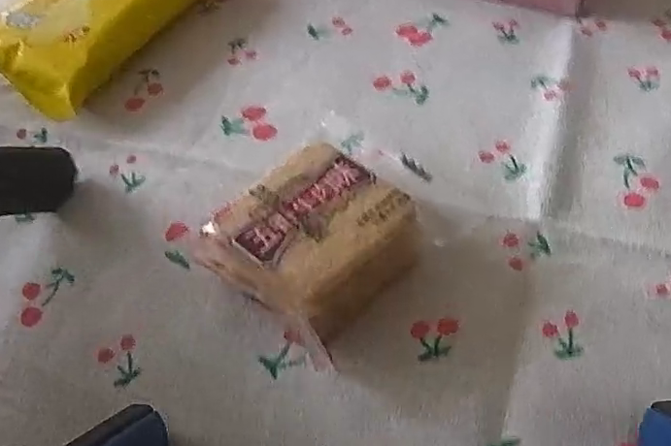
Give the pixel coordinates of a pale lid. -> No pale lid in view.
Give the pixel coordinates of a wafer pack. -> (x=311, y=234)
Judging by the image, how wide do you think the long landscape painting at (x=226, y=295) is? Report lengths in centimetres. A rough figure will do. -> Can't see any long landscape painting.
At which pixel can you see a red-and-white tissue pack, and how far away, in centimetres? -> Red-and-white tissue pack not visible.
